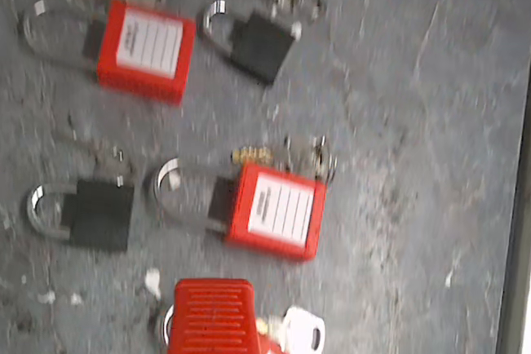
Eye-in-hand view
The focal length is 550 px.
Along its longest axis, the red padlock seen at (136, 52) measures 9.5 centimetres.
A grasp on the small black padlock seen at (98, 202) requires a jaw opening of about 3.1 centimetres.
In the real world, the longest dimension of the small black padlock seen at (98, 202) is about 5.5 centimetres.
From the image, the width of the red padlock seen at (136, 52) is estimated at 4.0 centimetres.
